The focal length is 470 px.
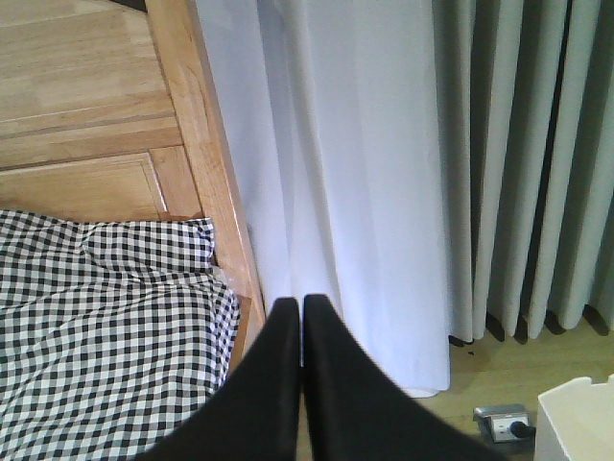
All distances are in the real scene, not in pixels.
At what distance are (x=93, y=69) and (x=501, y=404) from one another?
3.730 feet

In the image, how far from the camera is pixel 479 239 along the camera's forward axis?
1125 mm

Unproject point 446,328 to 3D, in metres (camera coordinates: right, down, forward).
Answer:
(0.337, 0.266, 1.073)

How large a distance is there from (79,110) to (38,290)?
305 mm

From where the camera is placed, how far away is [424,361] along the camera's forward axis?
110.5 centimetres

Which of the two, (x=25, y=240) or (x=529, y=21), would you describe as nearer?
(x=25, y=240)

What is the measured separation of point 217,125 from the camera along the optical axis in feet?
2.713

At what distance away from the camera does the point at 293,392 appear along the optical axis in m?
0.077

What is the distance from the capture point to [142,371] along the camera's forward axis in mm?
681

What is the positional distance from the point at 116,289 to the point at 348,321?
48.4 centimetres

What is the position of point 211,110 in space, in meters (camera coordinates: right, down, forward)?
(-0.143, -0.167, 0.805)

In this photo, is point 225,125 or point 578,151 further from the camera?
point 578,151

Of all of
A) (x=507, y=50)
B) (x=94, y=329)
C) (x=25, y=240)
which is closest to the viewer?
(x=94, y=329)

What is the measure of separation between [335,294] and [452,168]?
37.5 cm

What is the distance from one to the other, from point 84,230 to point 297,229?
0.413 m

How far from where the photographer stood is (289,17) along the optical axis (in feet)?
2.657

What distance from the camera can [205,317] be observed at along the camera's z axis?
0.756 m

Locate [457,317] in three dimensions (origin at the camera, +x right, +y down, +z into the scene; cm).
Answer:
(42.0, 28.0, 125.2)

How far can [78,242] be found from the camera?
2.845ft

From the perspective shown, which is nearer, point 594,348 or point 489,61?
point 489,61

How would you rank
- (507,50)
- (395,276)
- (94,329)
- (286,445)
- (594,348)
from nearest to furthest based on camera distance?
(286,445), (94,329), (507,50), (395,276), (594,348)

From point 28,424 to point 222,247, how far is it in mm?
414

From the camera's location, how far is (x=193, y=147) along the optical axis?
828mm
